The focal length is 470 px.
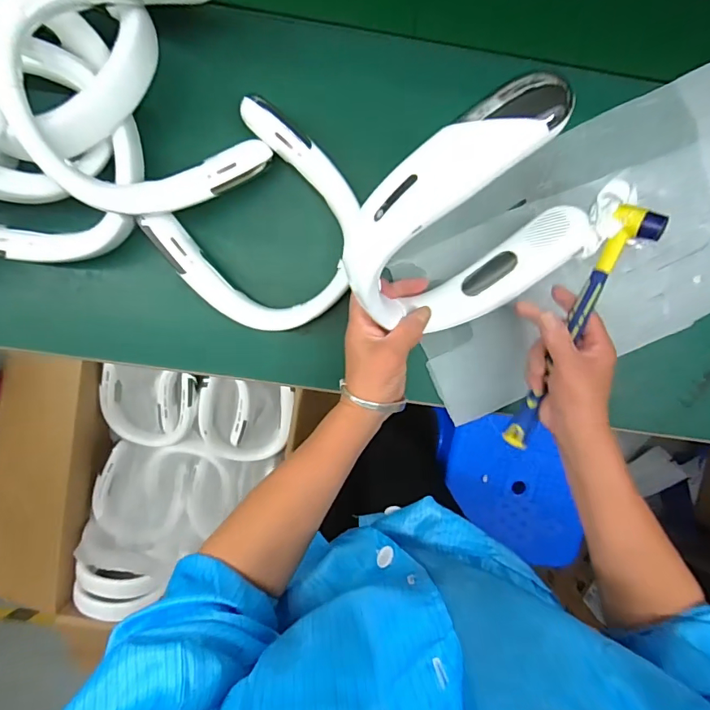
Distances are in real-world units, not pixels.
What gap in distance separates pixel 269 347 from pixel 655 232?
1.257 feet

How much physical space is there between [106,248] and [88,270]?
55mm

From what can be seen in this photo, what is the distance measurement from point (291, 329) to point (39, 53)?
0.33 meters

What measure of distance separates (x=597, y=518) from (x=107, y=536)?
0.98m

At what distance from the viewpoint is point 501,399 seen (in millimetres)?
550

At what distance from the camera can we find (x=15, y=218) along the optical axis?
0.53 m

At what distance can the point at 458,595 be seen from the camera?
0.33m

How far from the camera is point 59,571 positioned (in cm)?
96.3

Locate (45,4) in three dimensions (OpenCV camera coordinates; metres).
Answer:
(-0.229, -0.260, 0.364)

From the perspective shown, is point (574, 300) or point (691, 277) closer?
point (574, 300)

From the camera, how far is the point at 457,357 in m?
0.55

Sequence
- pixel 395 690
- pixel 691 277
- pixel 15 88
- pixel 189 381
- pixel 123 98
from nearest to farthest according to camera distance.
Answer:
pixel 395 690 < pixel 15 88 < pixel 123 98 < pixel 691 277 < pixel 189 381

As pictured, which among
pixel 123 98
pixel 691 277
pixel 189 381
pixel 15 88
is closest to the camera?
pixel 15 88

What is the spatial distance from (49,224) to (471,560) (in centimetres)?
57.7

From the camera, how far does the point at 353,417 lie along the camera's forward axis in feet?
1.40

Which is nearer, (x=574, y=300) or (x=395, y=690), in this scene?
(x=395, y=690)

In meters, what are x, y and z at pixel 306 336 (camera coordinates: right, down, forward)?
(-0.052, -0.020, 0.516)

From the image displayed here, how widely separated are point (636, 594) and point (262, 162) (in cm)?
52.3

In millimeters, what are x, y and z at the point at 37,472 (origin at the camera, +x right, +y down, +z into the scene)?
(-630, 234, 961)

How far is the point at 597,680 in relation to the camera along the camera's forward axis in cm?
24.4

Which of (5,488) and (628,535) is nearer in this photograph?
(628,535)

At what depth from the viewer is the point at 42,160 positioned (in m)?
0.40

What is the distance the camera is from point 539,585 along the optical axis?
1.426 ft
